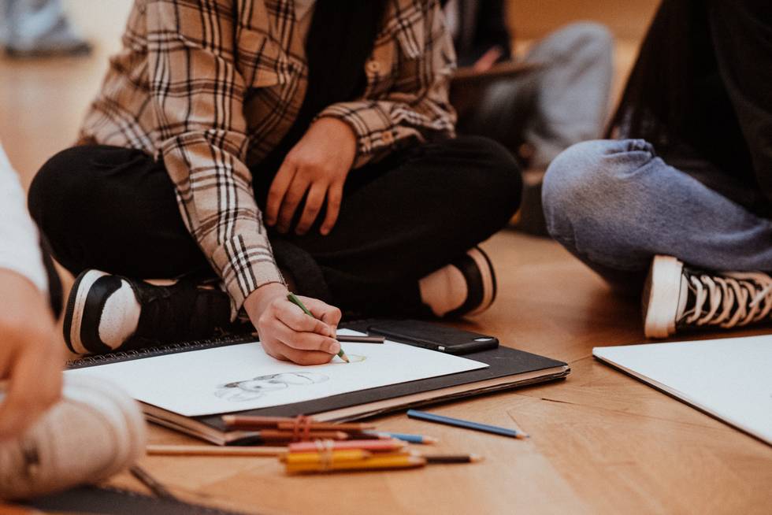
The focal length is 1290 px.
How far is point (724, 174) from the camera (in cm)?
205.1
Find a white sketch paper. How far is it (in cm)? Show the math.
Pixel: (267, 375)
Edges: (68, 372), (484, 365)
Size in the image = sqrt((484 - 68)^2 + (372 - 365)^2) = 416 px
True size ≈ 47.5 cm
Depth = focal length * true size / size in the image = 1290 * 47.5 / 416 = 147.3 cm
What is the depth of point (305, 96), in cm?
193.2
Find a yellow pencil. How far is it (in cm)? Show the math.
Pixel: (358, 464)
Edges: (286, 469), (424, 461)
Size in the image = sqrt((424 - 286)^2 + (469 - 461)^2) = 138 px
True size ≈ 13.7 cm
Depth = focal length * true size / size in the image = 1290 * 13.7 / 138 = 128.1 cm
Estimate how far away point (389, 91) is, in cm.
200.1
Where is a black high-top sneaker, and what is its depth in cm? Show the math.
Pixel: (139, 313)
Edges: (65, 316), (229, 309)
Size in the image = sqrt((229 - 65)^2 + (316 - 309)^2) = 164 px
True size ≈ 22.0 cm
Depth = focal length * true size / size in the image = 1290 * 22.0 / 164 = 173.0 cm
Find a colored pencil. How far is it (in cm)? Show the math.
Pixel: (288, 423)
Edges: (222, 420), (373, 427)
Size in the image = sqrt((373 - 222)^2 + (427 - 420)^2) = 151 px
True size ≈ 15.3 cm
Depth = focal length * true size / size in the image = 1290 * 15.3 / 151 = 130.7 cm
